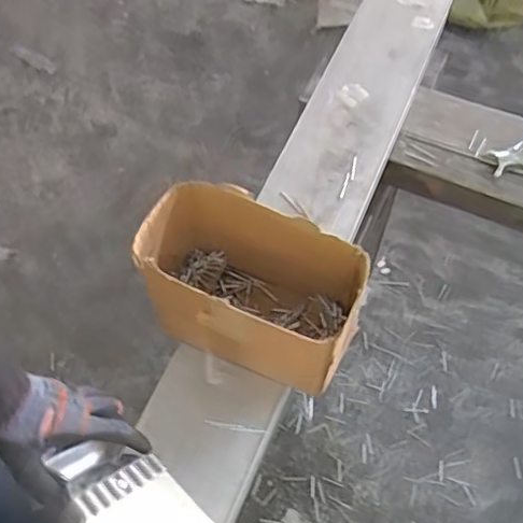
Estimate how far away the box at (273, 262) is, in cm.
76.9
